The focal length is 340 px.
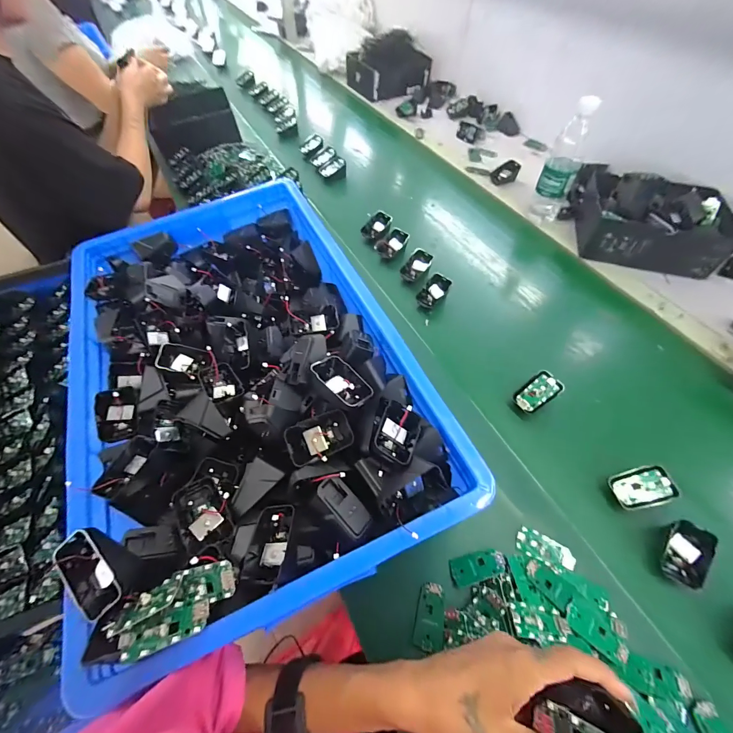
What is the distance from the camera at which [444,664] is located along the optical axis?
0.26 m

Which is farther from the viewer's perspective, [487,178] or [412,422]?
[487,178]

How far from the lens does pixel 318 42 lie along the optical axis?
1.31m

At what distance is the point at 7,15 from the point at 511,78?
1180 mm

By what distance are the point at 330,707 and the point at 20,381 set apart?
0.69 m

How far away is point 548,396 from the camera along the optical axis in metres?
0.51

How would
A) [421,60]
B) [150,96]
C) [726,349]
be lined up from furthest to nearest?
1. [421,60]
2. [150,96]
3. [726,349]

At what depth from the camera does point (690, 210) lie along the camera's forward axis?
66.9 cm

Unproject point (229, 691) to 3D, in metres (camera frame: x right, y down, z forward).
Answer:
(-0.116, 0.276, 0.287)

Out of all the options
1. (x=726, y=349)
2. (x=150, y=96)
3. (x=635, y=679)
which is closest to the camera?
(x=635, y=679)

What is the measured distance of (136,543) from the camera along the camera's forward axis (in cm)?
32.9

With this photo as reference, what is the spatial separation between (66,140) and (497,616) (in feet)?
3.30

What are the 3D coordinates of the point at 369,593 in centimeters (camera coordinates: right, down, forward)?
(0.4, 27.6, 41.3)

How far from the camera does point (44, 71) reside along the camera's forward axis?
1.04 meters

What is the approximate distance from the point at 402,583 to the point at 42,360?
2.340 feet

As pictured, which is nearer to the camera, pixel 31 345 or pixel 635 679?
pixel 635 679

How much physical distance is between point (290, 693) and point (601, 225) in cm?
84.6

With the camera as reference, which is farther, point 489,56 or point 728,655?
point 489,56

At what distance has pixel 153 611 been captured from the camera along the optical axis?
0.28 m

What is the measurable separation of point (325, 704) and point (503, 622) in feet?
0.68

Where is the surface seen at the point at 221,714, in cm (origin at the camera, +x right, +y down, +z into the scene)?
(-11.8, 28.3, 27.5)

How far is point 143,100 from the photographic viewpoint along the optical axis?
30.64 inches

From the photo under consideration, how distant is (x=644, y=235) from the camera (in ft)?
2.11
